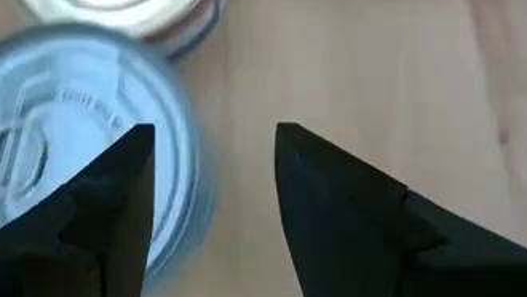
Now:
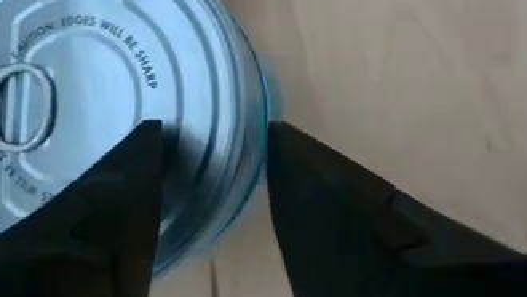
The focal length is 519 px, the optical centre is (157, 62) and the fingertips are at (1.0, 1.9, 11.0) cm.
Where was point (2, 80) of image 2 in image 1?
[2, 132]
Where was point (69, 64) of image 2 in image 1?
[62, 131]
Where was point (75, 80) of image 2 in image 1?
[65, 144]
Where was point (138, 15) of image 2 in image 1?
[124, 103]
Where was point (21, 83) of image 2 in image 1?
[19, 138]
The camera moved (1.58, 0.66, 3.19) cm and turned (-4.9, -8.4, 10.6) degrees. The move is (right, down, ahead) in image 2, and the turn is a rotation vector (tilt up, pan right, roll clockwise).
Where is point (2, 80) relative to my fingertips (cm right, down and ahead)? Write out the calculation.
In image 1: (2, 132)
Lens distortion: small
With the camera's turn undone = (2, 132) rotated by (4.9, 8.4, -10.6) degrees = (93, 105)
Disparity in x = 93 - 2 = 91 px
Pixels from centre = 93 - 157 = -64 px
Depth = (focal length × move right - pixels from centre × move ahead) / disparity = (519 × 1.58 - (-64) × 3.19) / 91 = (820.02 - (-204.16)) / 91 = 1024.18 / 91 = 11.3 cm
Right of the camera = (x - centre x) × depth / focal length = (2 - 157) × 11.3 / 519 = -3.4 cm
Down from the camera = (y - centre y) × depth / focal length = (80 - 62) × 11.3 / 519 = 0.4 cm
From the fingertips = (right, down, depth) - fingertips = (-3.4, 0.4, 11.3) - (1.0, 1.9, 11.0) = (-4.4, -1.5, 0.3) cm
Between the fingers? maybe
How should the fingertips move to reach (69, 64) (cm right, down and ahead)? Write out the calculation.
In image 1: (62, 131)
Lens distortion: small
With the camera's turn undone = (62, 131) rotated by (4.9, 8.4, -10.6) degrees = (149, 95)
Disparity in x = 149 - 69 = 80 px
Pixels from centre = 149 - 157 = -8 px
Depth = (focal length × move right - pixels from centre × move ahead) / disparity = (519 × 1.58 - (-8) × 3.19) / 80 = (820.02 - (-25.52)) / 80 = 845.54 / 80 = 10.6 cm
Right of the camera = (x - centre x) × depth / focal length = (69 - 157) × 10.6 / 519 = -1.8 cm
Down from the camera = (y - centre y) × depth / focal length = (64 - 62) × 10.6 / 519 = 0.0 cm
From the fingertips = (right, down, depth) - fingertips = (-1.8, 0.0, 10.6) - (1.0, 1.9, 11.0) = (-2.8, -1.9, -0.4) cm
Between the fingers? no
